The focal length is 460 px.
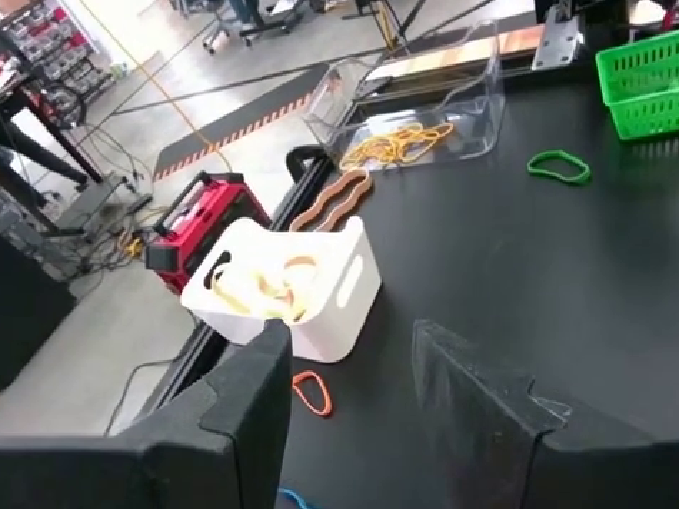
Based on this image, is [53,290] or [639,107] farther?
[53,290]

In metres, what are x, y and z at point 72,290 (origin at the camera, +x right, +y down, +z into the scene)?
(-1.594, 0.217, 2.647)

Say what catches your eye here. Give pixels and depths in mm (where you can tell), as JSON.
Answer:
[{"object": "clear basket", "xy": [478, 103]}, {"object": "white handled basket", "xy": [342, 289], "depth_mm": 440}]

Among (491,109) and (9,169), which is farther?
(9,169)

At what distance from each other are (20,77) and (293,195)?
2712mm

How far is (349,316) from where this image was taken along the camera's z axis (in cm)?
45.6

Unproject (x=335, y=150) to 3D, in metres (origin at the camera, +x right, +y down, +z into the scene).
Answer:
(-0.008, -0.154, 0.693)

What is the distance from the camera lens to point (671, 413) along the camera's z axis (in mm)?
325

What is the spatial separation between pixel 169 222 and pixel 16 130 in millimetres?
1873

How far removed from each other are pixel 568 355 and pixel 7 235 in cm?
281.7

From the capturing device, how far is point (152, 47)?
546.8cm

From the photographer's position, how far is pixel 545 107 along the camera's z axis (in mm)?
612

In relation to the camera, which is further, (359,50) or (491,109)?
(359,50)

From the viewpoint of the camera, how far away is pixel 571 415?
6.4cm

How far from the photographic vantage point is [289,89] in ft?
10.944

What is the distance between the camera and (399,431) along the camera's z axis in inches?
15.45

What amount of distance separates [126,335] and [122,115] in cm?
349.7

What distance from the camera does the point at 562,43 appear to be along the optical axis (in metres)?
0.659
